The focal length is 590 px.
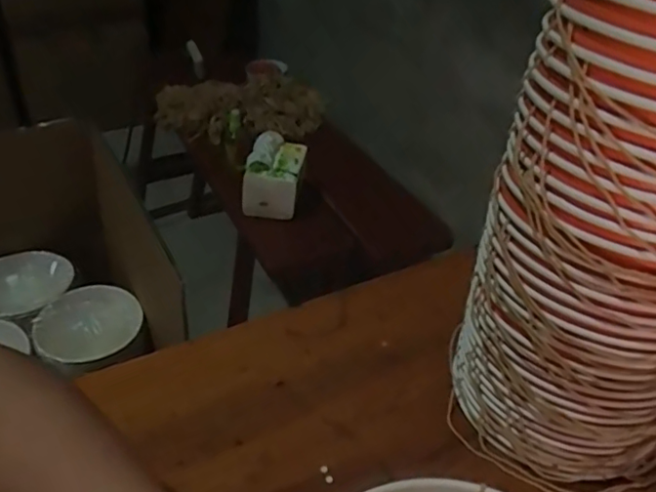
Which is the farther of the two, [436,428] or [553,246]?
[436,428]

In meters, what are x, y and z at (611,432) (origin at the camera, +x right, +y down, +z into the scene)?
(0.194, 0.128, 0.412)

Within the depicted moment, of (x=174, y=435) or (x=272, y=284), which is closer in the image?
(x=174, y=435)

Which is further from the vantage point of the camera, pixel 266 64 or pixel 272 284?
pixel 266 64

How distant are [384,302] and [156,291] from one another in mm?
783

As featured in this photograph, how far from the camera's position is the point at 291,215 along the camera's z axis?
1036 millimetres

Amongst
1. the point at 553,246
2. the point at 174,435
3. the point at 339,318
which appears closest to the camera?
the point at 553,246

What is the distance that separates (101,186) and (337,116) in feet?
1.94

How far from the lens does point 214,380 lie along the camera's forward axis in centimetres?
49.6

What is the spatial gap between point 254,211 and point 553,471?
2.265ft

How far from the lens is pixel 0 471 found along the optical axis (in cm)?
26.3

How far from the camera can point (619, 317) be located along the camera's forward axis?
0.36m

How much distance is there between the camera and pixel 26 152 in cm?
89.4

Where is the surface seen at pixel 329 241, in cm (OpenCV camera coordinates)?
(0.2, -0.8, 102.5)

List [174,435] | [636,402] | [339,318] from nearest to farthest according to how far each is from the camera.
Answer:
1. [636,402]
2. [174,435]
3. [339,318]

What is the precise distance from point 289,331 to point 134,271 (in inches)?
28.50

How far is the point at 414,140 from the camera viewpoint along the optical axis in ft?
4.74

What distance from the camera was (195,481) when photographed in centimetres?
42.8

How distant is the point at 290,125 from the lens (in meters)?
1.27

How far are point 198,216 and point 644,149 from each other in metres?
1.56

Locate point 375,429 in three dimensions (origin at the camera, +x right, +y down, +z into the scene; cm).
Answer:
(3.8, 14.7, 47.7)

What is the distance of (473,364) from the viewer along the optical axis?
18.01 inches

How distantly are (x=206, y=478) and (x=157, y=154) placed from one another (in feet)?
4.32
